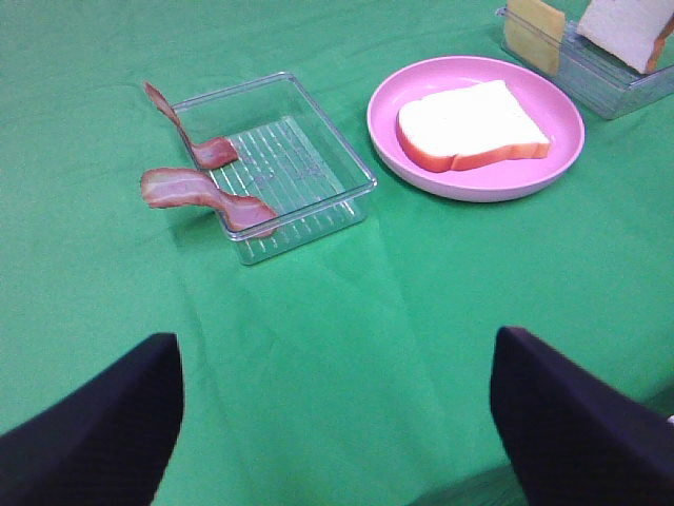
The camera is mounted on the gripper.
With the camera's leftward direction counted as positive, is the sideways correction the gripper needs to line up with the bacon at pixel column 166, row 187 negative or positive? positive
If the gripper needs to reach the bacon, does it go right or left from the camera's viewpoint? left
